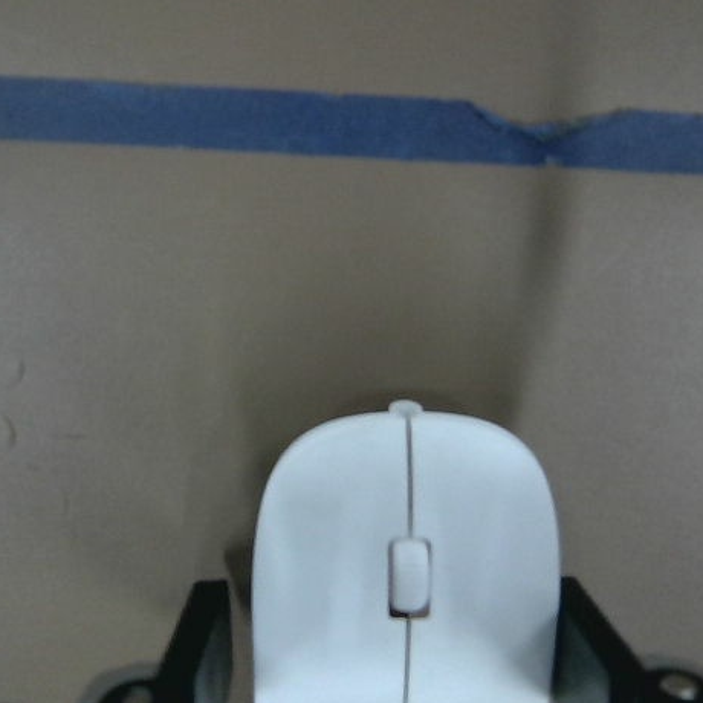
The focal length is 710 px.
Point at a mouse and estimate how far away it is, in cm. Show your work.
Pixel: (407, 561)
Opposite edges: (254, 560), (558, 560)
Size in the image = 558 - 254 = 304 px
Actual size: about 5.6 cm
Depth = focal length * actual size / size in the image = 710 * 5.6 / 304 = 13.1 cm
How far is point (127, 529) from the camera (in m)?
0.148
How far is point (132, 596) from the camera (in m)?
0.155
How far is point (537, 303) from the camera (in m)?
0.129
